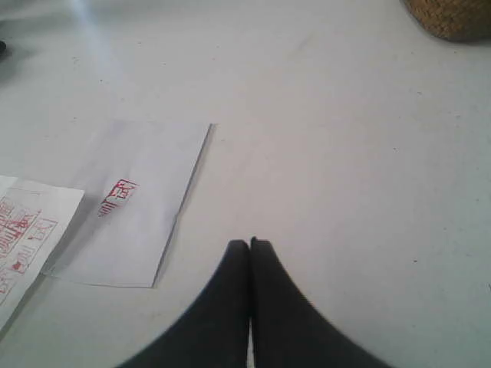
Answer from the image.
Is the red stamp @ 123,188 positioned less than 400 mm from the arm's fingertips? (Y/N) Y
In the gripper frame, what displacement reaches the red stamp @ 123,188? 93 mm left, 45 mm down, 164 mm forward
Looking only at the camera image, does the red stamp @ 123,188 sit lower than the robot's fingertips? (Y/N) N
